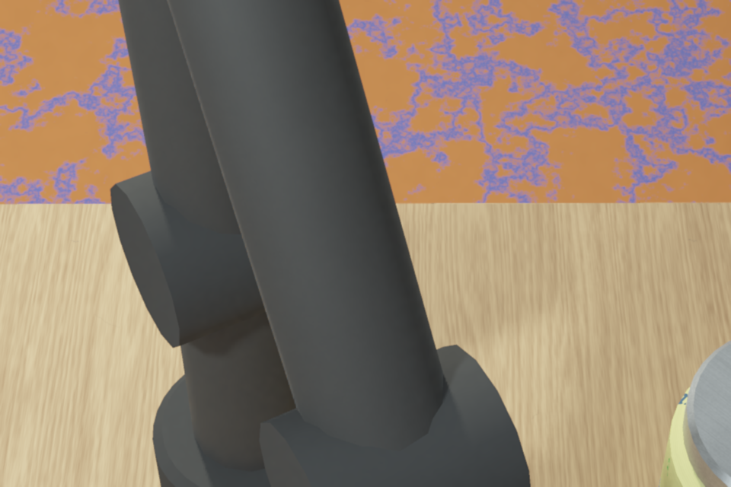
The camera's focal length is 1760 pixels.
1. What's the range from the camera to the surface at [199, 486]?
638 mm
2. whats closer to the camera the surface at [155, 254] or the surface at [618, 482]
the surface at [155, 254]
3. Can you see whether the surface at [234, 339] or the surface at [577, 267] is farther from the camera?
the surface at [577, 267]
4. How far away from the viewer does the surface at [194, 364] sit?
604 mm
